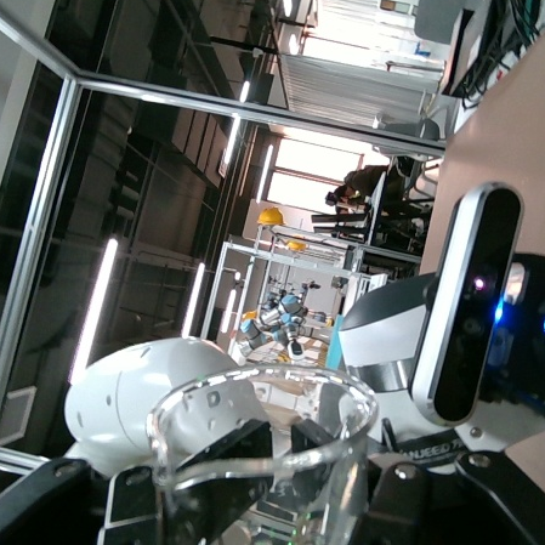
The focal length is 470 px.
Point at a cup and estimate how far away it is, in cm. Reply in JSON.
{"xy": [260, 444], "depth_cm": 12.4}
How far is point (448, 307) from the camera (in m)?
0.179
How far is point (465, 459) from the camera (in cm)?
10.6
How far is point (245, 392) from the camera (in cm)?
14.6
